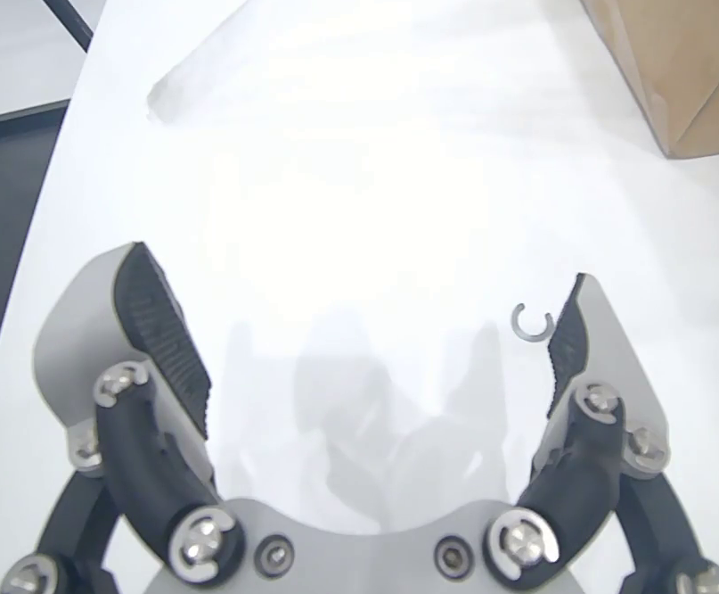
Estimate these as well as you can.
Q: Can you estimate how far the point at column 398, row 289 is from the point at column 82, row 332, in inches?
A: 5.7 in
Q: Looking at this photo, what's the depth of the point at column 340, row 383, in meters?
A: 0.198 m
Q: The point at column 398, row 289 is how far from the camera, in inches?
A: 8.2 in
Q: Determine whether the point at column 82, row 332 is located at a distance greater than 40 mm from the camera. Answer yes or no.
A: yes
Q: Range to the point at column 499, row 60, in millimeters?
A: 248 mm
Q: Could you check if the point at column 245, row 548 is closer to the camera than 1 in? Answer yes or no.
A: no
